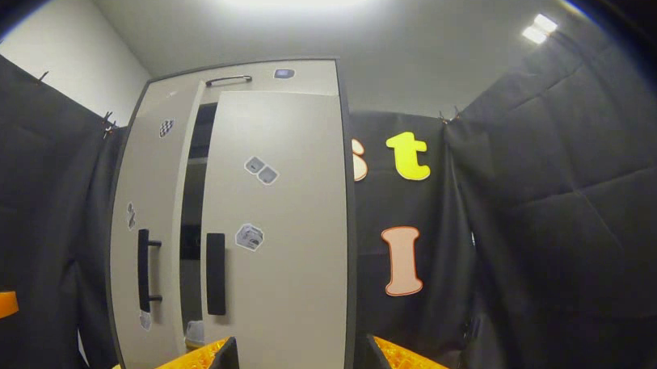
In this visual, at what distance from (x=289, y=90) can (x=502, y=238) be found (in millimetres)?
893

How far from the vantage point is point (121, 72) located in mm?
1238

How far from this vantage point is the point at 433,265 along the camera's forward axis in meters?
1.005

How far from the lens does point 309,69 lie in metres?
0.583

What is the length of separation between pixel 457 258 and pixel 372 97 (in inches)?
39.61

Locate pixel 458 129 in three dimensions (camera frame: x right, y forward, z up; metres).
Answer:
(0.647, 1.160, 0.339)

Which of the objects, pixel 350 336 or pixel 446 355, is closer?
pixel 350 336

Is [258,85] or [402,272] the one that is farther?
[402,272]

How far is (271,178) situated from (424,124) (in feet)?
3.682

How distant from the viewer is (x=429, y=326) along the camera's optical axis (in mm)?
887

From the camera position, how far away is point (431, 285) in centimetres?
96.7

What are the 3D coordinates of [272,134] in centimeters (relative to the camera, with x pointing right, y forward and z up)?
(-9.6, 44.6, 10.4)

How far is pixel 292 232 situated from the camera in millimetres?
409

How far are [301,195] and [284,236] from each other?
0.270 ft

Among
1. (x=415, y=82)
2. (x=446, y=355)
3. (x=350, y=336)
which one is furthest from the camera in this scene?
(x=415, y=82)

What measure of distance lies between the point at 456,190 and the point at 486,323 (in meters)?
0.685

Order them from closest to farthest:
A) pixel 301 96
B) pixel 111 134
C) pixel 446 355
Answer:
1. pixel 301 96
2. pixel 446 355
3. pixel 111 134

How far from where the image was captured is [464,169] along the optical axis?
1.086 m

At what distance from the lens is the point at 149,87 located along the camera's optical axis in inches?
21.69

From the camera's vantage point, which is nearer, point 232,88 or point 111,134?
point 232,88

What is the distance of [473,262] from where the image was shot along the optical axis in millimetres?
950

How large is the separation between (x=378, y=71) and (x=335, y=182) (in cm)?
125.1

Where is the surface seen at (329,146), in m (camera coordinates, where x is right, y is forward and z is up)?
(0.002, 0.482, 0.081)
